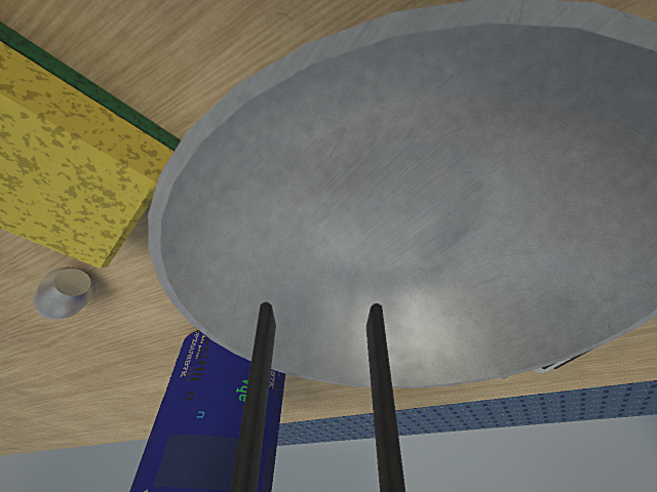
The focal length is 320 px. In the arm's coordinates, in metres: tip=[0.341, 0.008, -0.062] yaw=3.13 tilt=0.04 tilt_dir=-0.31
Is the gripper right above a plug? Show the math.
Plug: pixel (64, 293)
Spot straight below the gripper: (325, 240)
Gap right in the image ≈ -0.124 m
Gap up in the image ≈ -0.030 m
Image right, in the arm's axes = (cos(yaw), sin(yaw)) = (cos(3.13), sin(3.13)) = (-1.000, 0.012)
Image up, in the arm's axes = (-sin(yaw), cos(yaw)) = (-0.012, -1.000)
Move = gap right · image right + gap up · image up = -0.124 · (-1.000, 0.012) + (-0.030) · (-0.012, -1.000) = (0.124, 0.029) m
Target = tip + move = (0.341, 0.008) + (0.124, 0.029) = (0.465, 0.037) m
Length of the move = √(0.124² + 0.029²) = 0.127 m
Lined up (within 0.02 m)? 0.127 ≥ 0.02, so no
